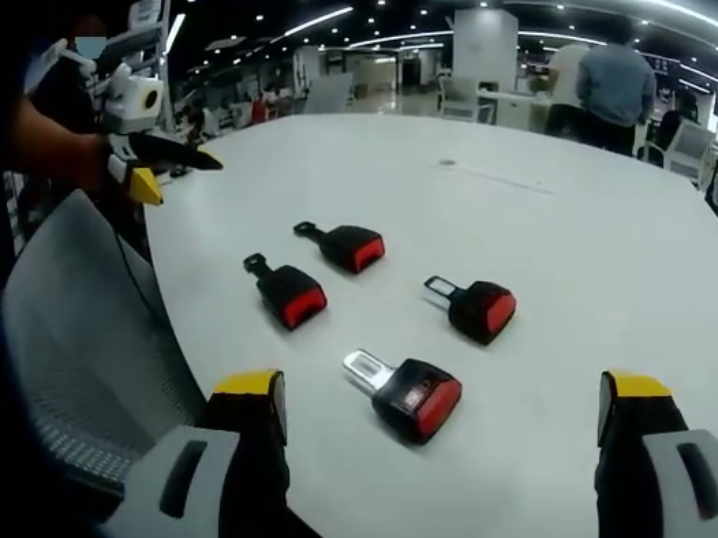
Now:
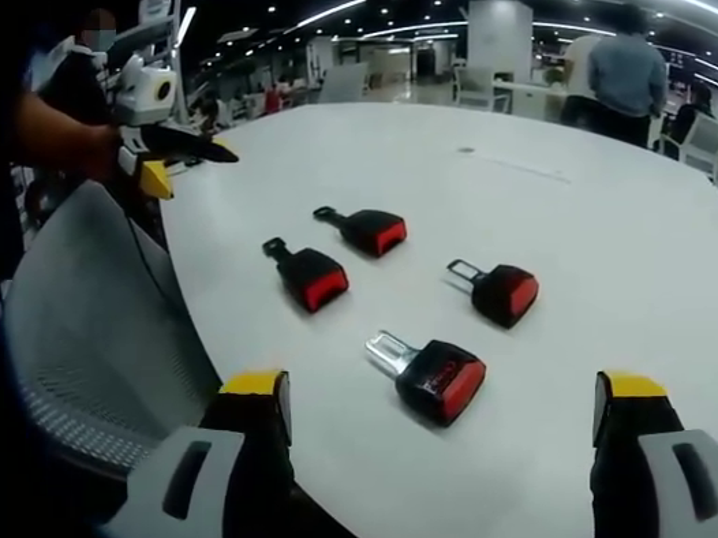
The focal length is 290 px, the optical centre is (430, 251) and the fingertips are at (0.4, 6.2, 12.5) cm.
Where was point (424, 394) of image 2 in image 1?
[399, 413]
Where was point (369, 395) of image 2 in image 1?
[347, 412]
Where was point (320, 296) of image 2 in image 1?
[298, 314]
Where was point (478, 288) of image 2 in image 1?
[455, 305]
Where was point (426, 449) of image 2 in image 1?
[404, 466]
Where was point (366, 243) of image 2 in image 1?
[345, 260]
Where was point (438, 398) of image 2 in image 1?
[414, 416]
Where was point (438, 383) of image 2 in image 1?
[414, 401]
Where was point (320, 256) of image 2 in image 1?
[298, 273]
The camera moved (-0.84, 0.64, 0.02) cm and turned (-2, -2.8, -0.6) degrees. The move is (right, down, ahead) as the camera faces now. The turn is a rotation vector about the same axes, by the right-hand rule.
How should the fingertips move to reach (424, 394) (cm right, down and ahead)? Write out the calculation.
Match in image 1: (399, 413)
Lens distortion: too large to triangulate
Depth ≈ 16.6 cm
Right of the camera ≈ -0.4 cm
Down from the camera ≈ 9.0 cm
From the fingertips = (right, down, depth) - fingertips = (-0.4, 9.0, 16.6) - (0.4, 6.2, 12.5) = (-0.8, 2.8, 4.1) cm
Between the fingers? no
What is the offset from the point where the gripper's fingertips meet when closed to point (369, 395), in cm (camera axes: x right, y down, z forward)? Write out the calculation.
Match in image 1: (347, 412)
Lens distortion: too large to triangulate
Depth ≈ 19.0 cm
Right of the camera ≈ -4.5 cm
Down from the camera ≈ 10.5 cm
From the fingertips = (right, down, depth) - fingertips = (-4.5, 10.5, 19.0) - (0.4, 6.2, 12.5) = (-4.9, 4.3, 6.5) cm
Between the fingers? no
